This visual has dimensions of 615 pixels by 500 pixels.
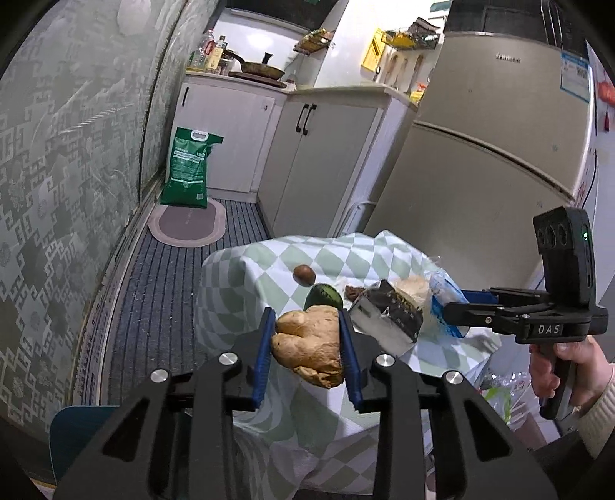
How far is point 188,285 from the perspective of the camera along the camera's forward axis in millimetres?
727

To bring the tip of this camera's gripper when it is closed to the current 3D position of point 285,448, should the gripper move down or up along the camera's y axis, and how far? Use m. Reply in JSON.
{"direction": "down", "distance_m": 0.066}

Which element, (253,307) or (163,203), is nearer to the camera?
(253,307)

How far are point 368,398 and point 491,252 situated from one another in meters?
0.38

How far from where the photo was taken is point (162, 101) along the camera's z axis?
0.79m

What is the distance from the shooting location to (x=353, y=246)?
297mm

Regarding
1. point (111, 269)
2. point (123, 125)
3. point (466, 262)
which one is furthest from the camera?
point (111, 269)

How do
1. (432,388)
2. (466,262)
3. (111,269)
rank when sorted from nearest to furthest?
(432,388), (466,262), (111,269)

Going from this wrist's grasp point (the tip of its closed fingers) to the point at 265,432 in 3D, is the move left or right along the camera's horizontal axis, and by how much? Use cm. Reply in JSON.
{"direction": "left", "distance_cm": 2.5}

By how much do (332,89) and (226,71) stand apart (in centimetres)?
80.5

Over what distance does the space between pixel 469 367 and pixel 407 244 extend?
0.22m

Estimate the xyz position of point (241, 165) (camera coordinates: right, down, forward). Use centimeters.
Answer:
(-37.3, -52.3, 128.2)

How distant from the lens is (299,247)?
245 millimetres

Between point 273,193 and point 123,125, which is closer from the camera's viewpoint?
point 123,125

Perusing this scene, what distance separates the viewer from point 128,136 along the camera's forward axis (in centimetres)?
48.4

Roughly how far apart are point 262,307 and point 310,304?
0.04 m

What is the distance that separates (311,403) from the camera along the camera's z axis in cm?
11.0

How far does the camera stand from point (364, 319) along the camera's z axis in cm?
16.6

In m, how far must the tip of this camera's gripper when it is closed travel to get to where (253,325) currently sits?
0.06

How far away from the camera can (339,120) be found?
0.63m

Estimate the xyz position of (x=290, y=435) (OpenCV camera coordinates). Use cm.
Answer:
(-0.8, 9.7, 9.9)

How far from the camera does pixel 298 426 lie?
0.322 feet

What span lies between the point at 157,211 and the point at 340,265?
109.7cm

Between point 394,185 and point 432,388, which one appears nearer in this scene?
point 432,388

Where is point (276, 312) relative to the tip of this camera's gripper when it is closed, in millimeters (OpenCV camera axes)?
(-19, 4, 26)

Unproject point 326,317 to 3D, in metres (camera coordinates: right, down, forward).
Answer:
(0.010, 0.031, 0.112)

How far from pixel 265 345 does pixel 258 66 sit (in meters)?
1.62
